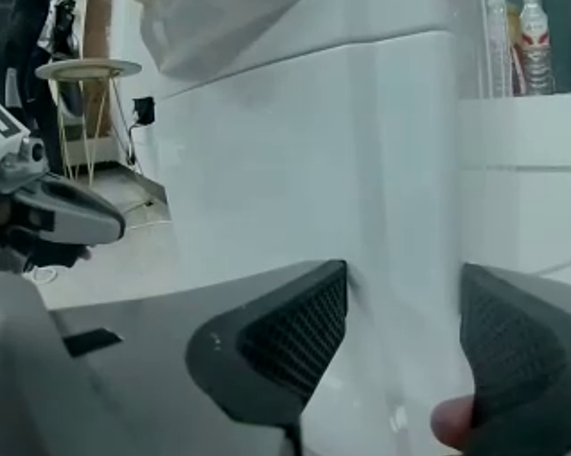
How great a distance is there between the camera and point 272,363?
0.08 m

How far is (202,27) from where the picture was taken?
4.86 inches

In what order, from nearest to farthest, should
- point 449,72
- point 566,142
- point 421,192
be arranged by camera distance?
point 449,72, point 421,192, point 566,142

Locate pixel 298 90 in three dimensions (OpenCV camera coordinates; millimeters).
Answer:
(3, -54, 103)

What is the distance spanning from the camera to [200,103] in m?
0.16

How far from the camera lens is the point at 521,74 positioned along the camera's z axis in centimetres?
31.7

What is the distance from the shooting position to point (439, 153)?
0.08 m

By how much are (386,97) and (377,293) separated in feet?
0.26

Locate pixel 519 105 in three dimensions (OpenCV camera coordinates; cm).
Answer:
(27.4, -13.4, 21.8)

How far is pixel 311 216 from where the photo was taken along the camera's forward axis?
0.12 m

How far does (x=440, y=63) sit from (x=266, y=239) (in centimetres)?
11.8

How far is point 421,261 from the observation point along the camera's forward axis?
0.10 metres

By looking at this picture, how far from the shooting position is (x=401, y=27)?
6.7 centimetres

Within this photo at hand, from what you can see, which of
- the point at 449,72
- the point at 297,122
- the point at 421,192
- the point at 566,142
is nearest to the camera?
the point at 449,72

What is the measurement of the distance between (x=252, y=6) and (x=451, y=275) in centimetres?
14.0

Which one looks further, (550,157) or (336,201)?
(550,157)

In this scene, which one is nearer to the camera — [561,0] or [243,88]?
[243,88]

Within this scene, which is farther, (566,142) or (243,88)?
(566,142)

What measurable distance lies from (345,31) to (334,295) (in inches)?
3.85

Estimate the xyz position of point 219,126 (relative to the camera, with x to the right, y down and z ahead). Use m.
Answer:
(-0.038, -0.052, 0.150)

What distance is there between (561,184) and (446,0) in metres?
0.31

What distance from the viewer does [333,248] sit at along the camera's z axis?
12.1 centimetres

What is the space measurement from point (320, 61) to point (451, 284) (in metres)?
0.10
